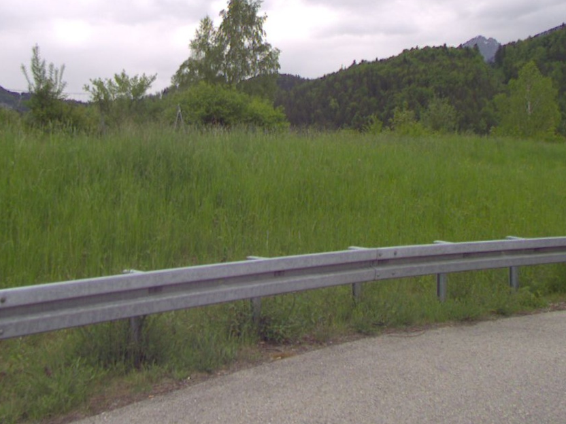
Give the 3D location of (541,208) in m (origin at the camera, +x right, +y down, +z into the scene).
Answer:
(5.02, -0.09, 14.39)

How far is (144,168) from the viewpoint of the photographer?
392 inches

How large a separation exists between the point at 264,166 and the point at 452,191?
149 inches

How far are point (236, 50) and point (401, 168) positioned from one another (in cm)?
3182

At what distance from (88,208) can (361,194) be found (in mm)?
5241

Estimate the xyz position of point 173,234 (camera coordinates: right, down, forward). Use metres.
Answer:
(-1.42, 0.28, 8.61)

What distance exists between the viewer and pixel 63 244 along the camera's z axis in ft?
24.3

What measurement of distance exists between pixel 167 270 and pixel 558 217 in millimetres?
8627

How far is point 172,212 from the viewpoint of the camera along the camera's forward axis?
28.5 ft

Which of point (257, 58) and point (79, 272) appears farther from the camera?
point (257, 58)

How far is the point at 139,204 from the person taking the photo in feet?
28.7

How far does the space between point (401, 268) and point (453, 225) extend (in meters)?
5.00

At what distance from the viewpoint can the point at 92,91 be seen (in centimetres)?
1726

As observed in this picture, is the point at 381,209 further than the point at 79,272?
Yes

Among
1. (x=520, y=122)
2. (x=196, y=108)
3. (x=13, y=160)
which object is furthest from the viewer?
(x=520, y=122)

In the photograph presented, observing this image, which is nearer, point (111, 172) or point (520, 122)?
point (111, 172)

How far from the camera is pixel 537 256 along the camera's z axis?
8.36 metres

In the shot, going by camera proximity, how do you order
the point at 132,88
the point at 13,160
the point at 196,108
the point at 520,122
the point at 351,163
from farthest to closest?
1. the point at 520,122
2. the point at 196,108
3. the point at 132,88
4. the point at 351,163
5. the point at 13,160

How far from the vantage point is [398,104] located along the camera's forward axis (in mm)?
43540

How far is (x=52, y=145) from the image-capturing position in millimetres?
10131

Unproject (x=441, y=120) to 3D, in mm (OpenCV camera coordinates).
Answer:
(9284, -5355, 42395)

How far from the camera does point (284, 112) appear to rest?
26861 mm

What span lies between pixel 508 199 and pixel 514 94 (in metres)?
54.3
